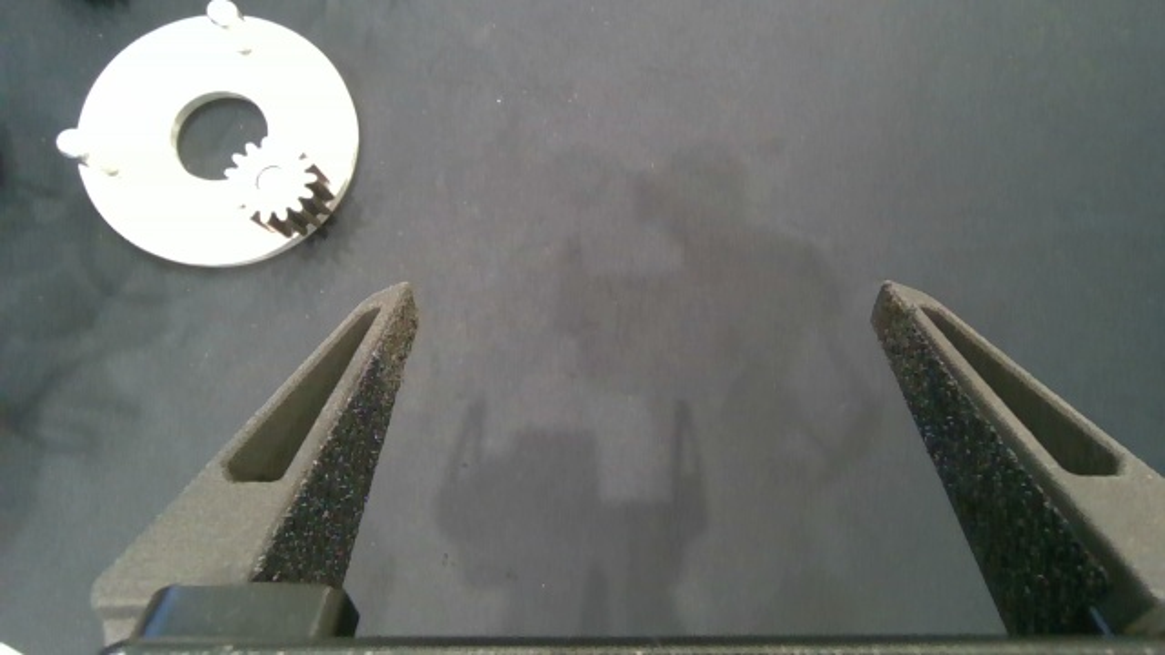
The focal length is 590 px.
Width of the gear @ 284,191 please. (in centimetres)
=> 5.0cm
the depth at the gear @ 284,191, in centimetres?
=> 28.9cm
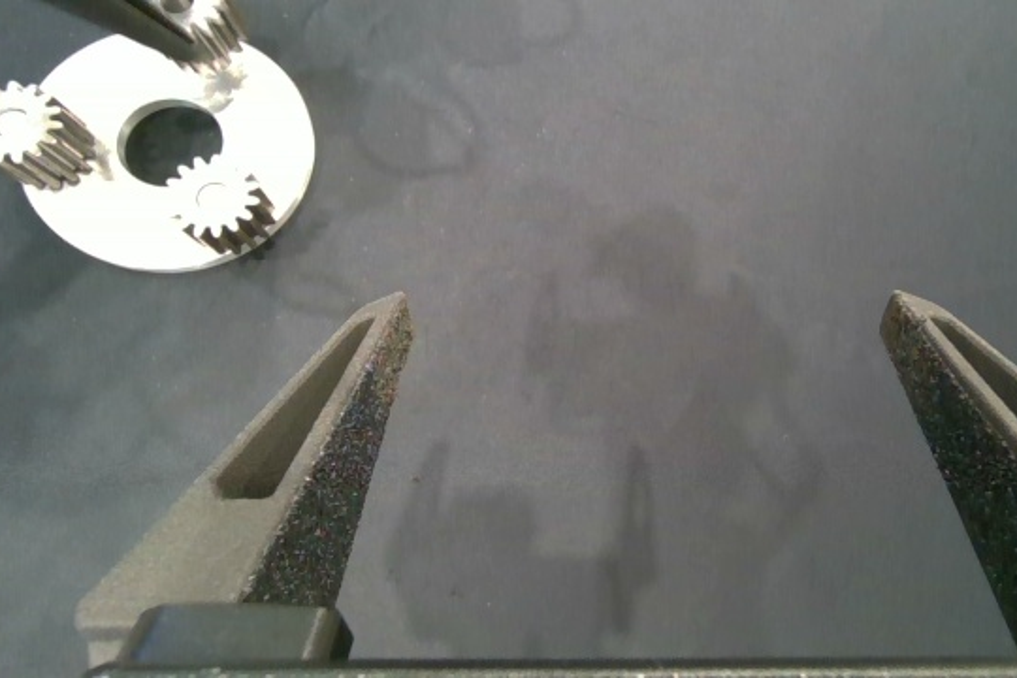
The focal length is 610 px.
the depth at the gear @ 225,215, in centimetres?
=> 30.2cm
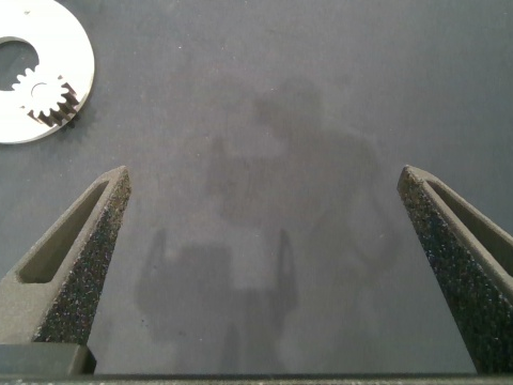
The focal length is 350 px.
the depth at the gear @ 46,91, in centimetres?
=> 28.5cm
